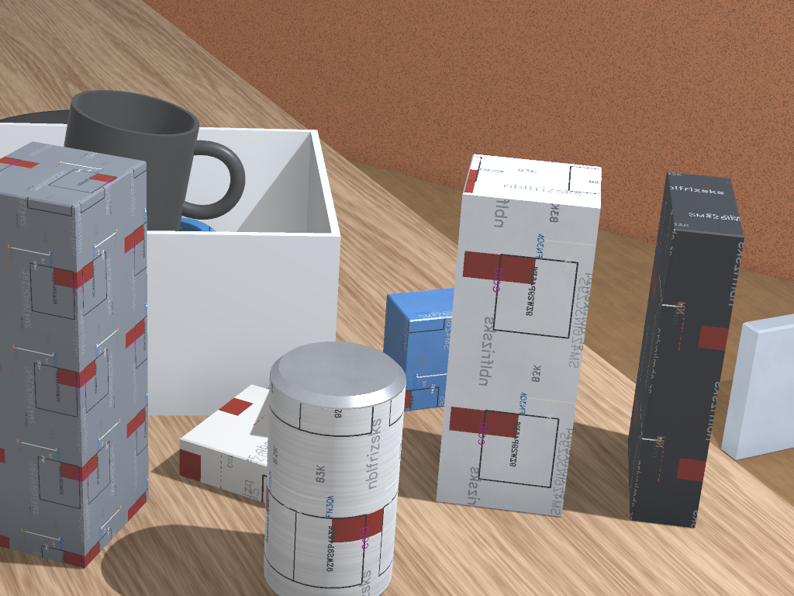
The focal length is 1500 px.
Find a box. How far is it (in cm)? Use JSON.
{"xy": [72, 350], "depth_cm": 71.8}
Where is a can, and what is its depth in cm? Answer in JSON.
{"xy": [333, 470], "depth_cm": 71.0}
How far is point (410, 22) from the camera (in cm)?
370.8
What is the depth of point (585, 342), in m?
3.018
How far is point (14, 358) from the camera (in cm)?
73.1
